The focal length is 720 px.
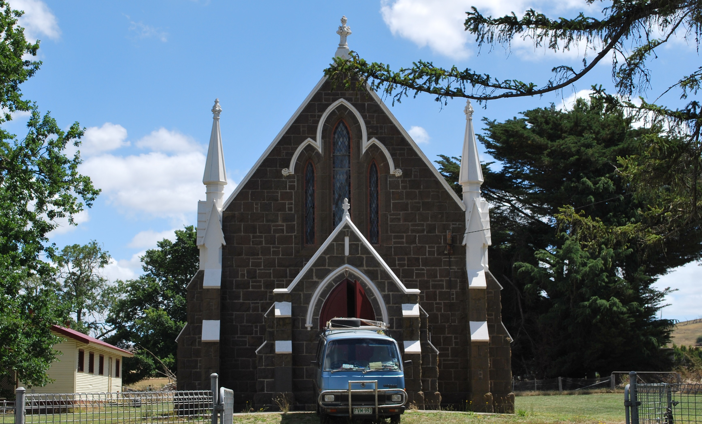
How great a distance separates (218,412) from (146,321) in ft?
132

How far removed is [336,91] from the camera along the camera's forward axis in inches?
857

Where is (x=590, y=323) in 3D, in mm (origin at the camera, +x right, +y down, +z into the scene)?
(11424, 5340, 34531)

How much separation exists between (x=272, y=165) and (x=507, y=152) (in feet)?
75.5

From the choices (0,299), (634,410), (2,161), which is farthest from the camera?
(2,161)

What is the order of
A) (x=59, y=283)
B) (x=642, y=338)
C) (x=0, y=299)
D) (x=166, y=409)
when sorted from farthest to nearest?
(x=59, y=283), (x=642, y=338), (x=0, y=299), (x=166, y=409)

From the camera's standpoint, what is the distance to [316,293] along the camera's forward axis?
723 inches

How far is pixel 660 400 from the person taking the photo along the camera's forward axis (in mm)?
11500

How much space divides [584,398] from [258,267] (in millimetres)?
14331

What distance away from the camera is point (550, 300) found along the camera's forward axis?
38031mm

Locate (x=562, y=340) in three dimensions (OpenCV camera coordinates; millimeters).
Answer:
(10540, 6404, 36062)

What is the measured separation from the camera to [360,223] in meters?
21.1

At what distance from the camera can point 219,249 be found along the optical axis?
802 inches

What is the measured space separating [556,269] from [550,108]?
36.8 ft

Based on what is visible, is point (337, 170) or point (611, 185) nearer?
point (337, 170)

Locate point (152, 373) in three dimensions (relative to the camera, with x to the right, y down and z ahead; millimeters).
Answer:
(-13525, 10982, 49344)

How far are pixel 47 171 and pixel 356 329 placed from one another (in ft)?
43.8

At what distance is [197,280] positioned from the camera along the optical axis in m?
20.4

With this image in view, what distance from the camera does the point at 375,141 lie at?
21.4m

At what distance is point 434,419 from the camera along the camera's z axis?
1498 centimetres

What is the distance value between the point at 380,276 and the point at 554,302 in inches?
779

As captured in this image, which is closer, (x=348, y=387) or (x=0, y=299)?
(x=348, y=387)

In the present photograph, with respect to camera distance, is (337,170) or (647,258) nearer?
(337,170)
